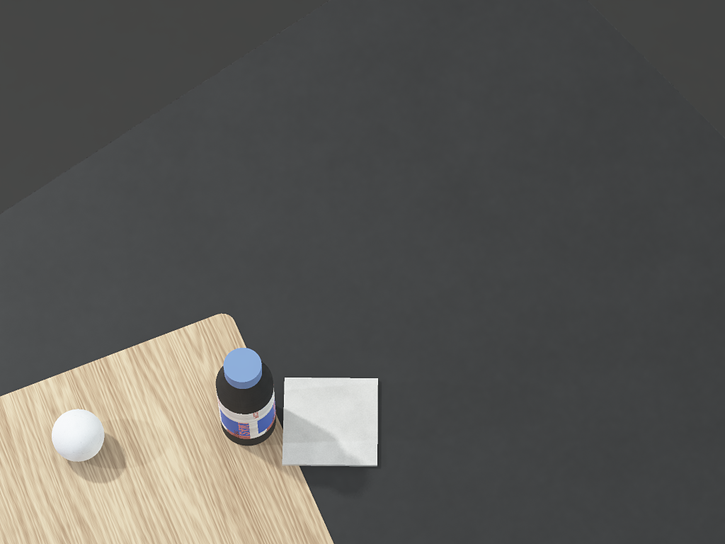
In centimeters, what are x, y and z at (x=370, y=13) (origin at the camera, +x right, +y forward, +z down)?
(0.7, 200.8, -23.8)

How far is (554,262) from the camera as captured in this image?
189.0cm

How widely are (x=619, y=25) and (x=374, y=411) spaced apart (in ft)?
4.09

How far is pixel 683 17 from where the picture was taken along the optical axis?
2943 mm

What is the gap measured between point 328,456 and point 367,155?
29.1 centimetres

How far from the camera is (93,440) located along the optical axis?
1.77 meters

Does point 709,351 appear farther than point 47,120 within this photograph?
No

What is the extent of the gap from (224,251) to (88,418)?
20.7 centimetres

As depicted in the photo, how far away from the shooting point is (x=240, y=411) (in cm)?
174.7

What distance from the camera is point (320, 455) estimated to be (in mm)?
1803

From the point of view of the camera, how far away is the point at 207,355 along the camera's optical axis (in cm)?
184.7

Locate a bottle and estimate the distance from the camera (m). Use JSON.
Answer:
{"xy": [246, 398], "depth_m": 1.736}

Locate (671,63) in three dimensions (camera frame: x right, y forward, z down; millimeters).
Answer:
(411, 2909, -277)

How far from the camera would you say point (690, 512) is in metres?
1.78

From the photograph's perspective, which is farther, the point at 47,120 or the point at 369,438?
the point at 47,120

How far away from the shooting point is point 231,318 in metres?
1.86

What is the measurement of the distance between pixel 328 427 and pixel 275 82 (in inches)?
13.50
